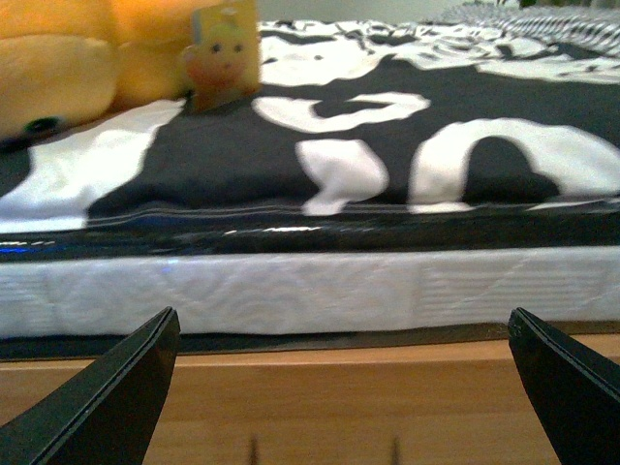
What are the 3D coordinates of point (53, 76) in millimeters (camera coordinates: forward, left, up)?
(226, 152, 95)

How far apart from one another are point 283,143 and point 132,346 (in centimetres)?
16.7

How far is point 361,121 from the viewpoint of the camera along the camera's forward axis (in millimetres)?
252

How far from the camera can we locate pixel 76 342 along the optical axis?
22.5 centimetres

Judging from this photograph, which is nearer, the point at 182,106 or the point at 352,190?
the point at 352,190

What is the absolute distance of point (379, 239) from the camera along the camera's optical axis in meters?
0.205

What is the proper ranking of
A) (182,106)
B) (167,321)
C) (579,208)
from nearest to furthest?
1. (167,321)
2. (579,208)
3. (182,106)

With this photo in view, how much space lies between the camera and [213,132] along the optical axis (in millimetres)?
243

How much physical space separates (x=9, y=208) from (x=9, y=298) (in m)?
0.050

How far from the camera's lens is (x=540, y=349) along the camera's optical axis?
0.087m

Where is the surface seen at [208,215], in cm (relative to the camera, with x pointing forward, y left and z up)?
(20.1, 5.3, 1.1)

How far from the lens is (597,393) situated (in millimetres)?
72

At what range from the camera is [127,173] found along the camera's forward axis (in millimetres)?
211

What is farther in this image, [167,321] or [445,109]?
[445,109]

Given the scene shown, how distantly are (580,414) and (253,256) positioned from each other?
0.157 metres

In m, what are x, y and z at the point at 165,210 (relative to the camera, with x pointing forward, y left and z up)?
(0.201, 0.076, 0.013)

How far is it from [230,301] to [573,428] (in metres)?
0.169

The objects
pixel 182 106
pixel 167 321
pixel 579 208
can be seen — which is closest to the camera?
pixel 167 321

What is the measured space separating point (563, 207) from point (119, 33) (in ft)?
0.953

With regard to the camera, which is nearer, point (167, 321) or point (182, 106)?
point (167, 321)

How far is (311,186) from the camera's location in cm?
20.9

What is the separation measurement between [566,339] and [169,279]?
181mm

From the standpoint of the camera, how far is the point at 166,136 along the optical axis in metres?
0.237
